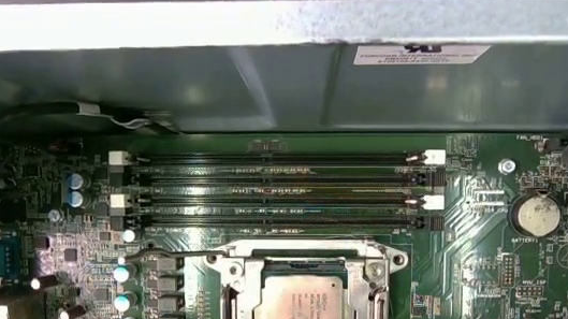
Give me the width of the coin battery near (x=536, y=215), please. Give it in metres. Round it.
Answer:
0.02 metres
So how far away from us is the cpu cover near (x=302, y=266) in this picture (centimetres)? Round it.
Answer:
21 centimetres
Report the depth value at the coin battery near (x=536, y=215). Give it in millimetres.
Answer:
203 millimetres
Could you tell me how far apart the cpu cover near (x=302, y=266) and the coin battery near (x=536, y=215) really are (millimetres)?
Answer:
116 millimetres
